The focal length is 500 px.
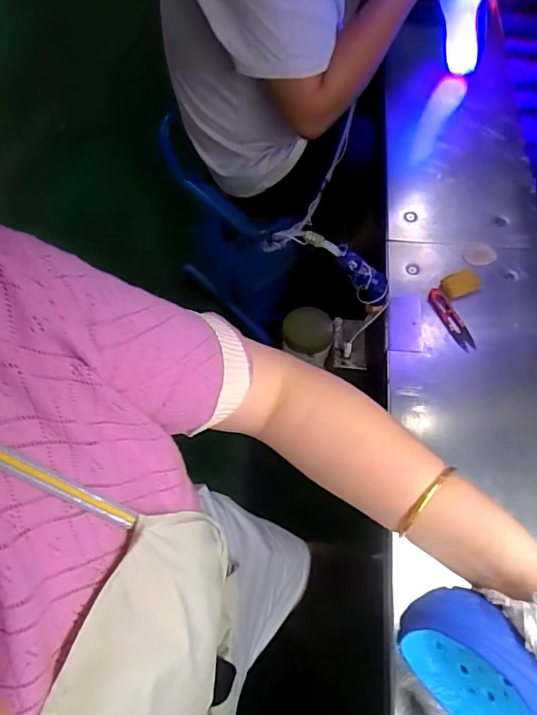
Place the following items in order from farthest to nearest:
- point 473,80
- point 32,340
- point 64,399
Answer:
point 473,80 → point 64,399 → point 32,340

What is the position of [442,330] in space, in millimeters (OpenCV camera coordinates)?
(237, -37, 680)

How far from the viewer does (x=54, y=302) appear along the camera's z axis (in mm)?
221

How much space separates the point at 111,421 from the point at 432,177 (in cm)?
79.0

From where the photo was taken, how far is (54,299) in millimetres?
221

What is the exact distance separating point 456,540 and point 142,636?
19.7cm

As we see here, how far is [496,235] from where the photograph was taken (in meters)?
0.766

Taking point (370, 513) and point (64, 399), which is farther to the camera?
point (370, 513)

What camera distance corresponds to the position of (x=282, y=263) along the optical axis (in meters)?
1.285

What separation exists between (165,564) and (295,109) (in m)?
0.750

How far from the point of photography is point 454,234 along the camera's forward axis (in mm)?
766

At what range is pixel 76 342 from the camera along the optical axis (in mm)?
225

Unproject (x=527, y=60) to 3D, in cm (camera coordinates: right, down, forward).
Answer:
(57.0, -65.7, 110.0)

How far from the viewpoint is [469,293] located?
2.340 feet

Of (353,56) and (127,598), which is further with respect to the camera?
(353,56)

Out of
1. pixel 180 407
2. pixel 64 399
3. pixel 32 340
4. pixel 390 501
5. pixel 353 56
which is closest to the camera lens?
pixel 32 340

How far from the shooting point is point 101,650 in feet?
0.764

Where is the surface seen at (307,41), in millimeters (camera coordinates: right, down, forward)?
(54, -435, 686)

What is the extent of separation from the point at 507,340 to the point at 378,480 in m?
0.430

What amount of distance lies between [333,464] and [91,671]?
192 millimetres

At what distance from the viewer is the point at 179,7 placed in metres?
0.752

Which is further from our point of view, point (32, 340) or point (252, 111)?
point (252, 111)

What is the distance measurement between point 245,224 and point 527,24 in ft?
2.595
